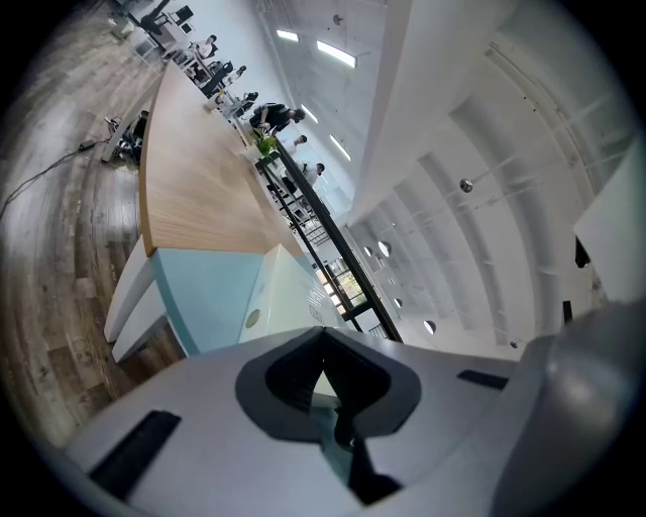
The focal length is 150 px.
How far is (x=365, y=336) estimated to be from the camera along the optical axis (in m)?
0.089

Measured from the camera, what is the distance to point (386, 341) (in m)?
0.080

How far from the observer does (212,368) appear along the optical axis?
0.049 m

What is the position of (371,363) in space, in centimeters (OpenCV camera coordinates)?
(2.4, 5.1, 6.2)

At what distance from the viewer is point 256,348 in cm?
7.1

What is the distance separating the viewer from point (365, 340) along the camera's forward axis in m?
0.084

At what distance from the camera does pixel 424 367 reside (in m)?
0.052

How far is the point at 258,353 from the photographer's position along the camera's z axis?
66 millimetres

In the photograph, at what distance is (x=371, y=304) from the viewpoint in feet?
3.215

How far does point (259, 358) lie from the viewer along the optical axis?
0.062 m
